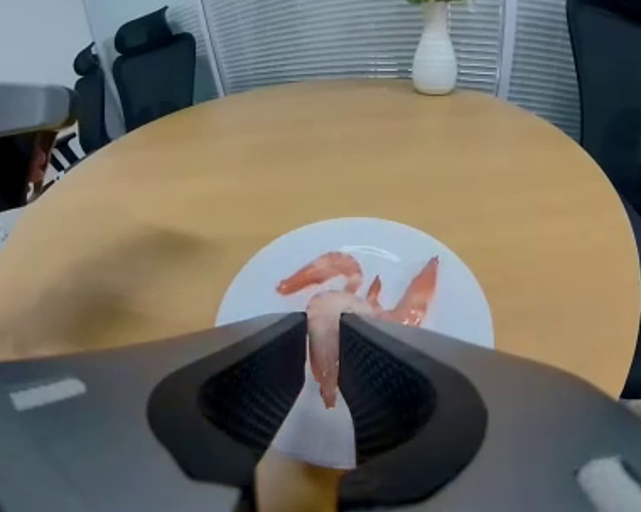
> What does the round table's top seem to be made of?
It seems to be made of light-coloured wood or a wood-look laminate.
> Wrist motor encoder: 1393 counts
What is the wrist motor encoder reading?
The wrist motor encoder reads 1393 counts.
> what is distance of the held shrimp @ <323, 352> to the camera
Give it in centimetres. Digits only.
12.0
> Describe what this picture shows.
A gripper with black fingers holds a piece of pinkish shrimp over a white plate with more shrimp on it, on a round wooden table with a white vase and office chairs around.
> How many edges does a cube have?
A cube has 12 edges.
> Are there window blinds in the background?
Yes, there are blinds with horizontal slats in the background.
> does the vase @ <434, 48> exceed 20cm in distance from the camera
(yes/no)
yes
